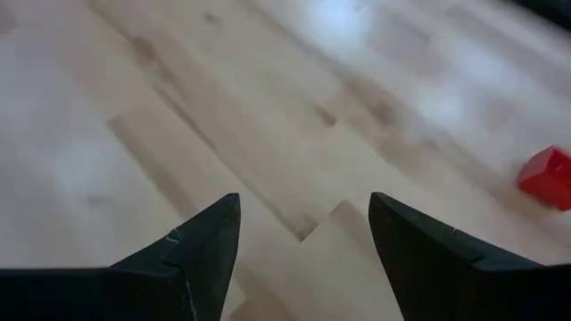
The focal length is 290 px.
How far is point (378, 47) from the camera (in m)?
0.269
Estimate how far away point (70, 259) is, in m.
0.164
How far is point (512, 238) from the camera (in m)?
0.193
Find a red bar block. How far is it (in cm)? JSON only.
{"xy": [544, 178], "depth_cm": 19.4}
